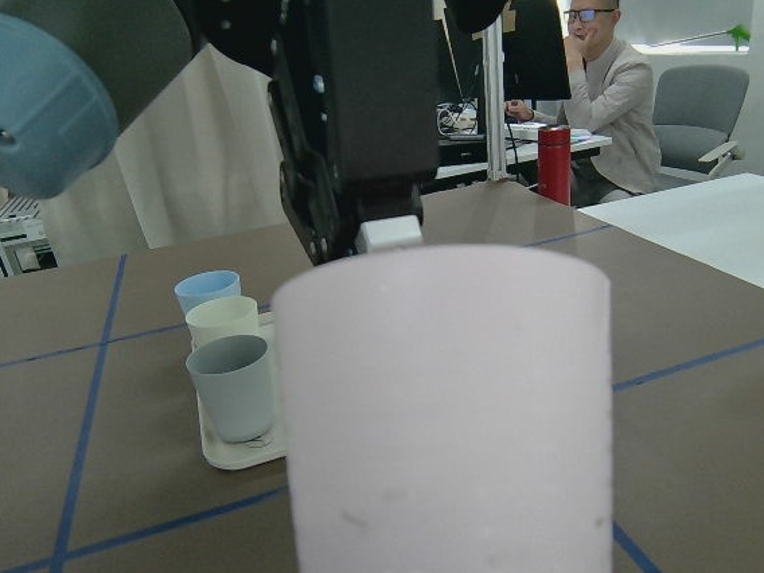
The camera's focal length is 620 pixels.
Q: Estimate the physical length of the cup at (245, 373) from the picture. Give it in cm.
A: Around 10.0 cm.
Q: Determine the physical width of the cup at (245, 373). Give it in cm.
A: Around 6.6 cm.
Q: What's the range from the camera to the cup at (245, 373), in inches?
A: Around 21.7 in.
